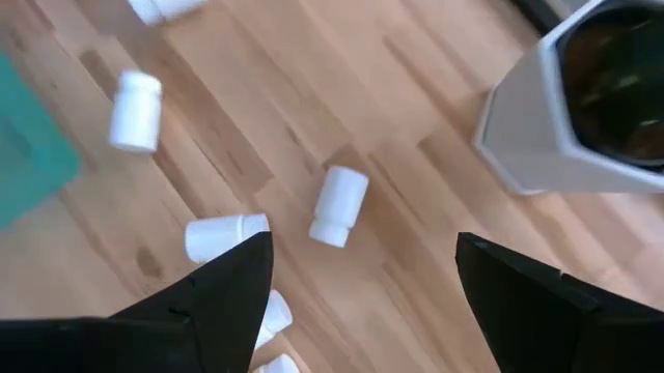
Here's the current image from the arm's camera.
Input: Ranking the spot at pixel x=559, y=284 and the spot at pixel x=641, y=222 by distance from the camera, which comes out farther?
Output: the spot at pixel x=641, y=222
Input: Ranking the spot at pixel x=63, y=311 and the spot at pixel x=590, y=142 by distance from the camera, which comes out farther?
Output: the spot at pixel x=63, y=311
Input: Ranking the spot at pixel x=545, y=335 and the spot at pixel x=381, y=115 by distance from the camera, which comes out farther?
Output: the spot at pixel x=381, y=115
